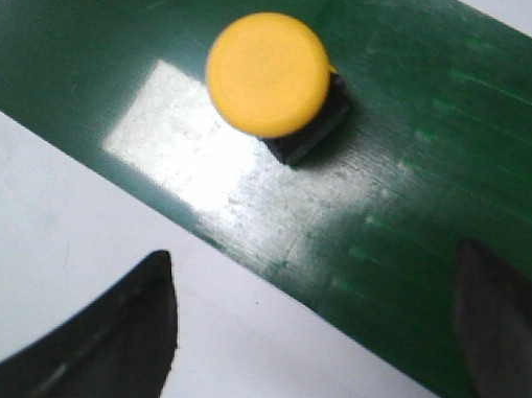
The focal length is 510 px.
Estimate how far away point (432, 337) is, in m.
0.204
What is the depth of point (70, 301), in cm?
28.9
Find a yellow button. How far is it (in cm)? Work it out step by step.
Position in the image: (268, 63)
Endpoints: (268, 13), (268, 137)
Size in the image = 137 - 13 = 124 px
True size ≈ 3.7 cm
Distance = focal length · true size / size in the image = 510 · 3.7 / 124 = 15.2 cm
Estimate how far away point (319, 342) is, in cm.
27.3
